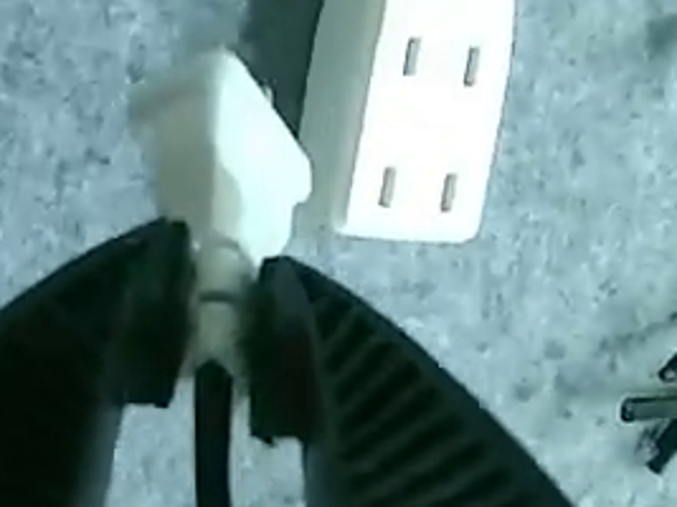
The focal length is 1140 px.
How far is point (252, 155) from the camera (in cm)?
14.7
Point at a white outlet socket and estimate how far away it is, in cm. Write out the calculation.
Location: (406, 87)
Edges: (313, 57), (505, 92)
Apparent span = √((505 - 313)² + (92 - 57)²) = 195 px
True span ≈ 3.2 cm
Distance = focal length × true span / apparent span = 1140 × 3.2 / 195 = 18.7 cm
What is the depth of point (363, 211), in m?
0.176
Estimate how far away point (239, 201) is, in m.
0.141
